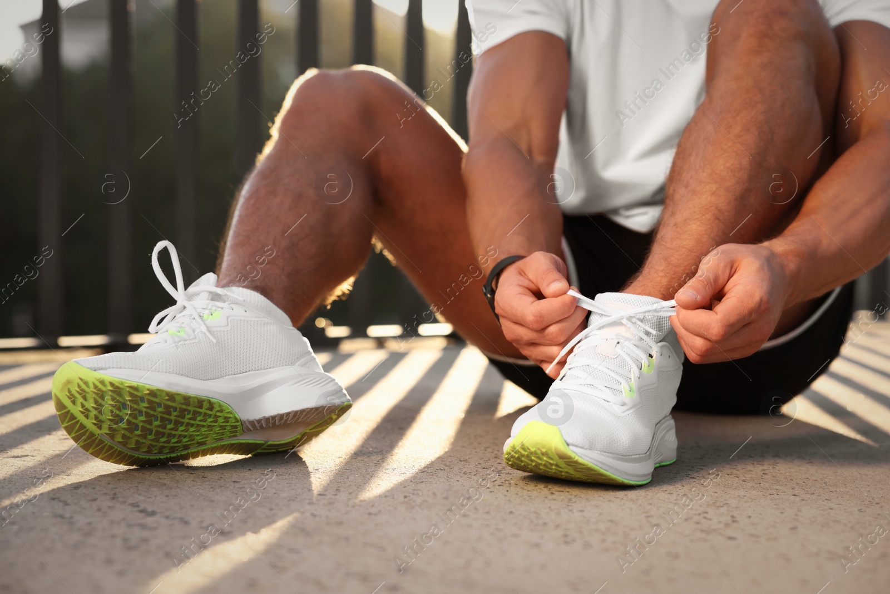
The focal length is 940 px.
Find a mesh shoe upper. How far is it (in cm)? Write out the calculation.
Pixel: (214, 335)
Endpoints: (75, 360), (296, 329)
Span in the image = sqrt((296 - 75)**2 + (360 - 329)**2) = 223 px
True span ~ 21.3 cm
Depth = focal length * true span / span in the image = 940 * 21.3 / 223 = 89.8 cm
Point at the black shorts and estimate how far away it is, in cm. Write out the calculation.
Pixel: (700, 380)
Endpoints: (579, 284), (814, 378)
Span in the image = sqrt((814 - 579)**2 + (378 - 284)**2) = 253 px
True span ~ 30.7 cm
Depth = focal length * true span / span in the image = 940 * 30.7 / 253 = 114.1 cm
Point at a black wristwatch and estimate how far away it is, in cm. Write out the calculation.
Pixel: (494, 280)
Endpoints: (492, 312), (507, 255)
Span in the image = sqrt((507 - 492)**2 + (312 - 255)**2) = 59 px
True span ~ 6.0 cm
Depth = focal length * true span / span in the image = 940 * 6.0 / 59 = 95.6 cm
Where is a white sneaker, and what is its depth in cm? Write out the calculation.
Pixel: (199, 383)
Endpoints: (55, 405), (320, 367)
Span in the image = sqrt((320 - 55)**2 + (405 - 367)**2) = 268 px
True span ~ 25.0 cm
Depth = focal length * true span / span in the image = 940 * 25.0 / 268 = 87.7 cm
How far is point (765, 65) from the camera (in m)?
0.944
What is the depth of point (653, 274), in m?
0.898
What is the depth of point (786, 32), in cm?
96.0
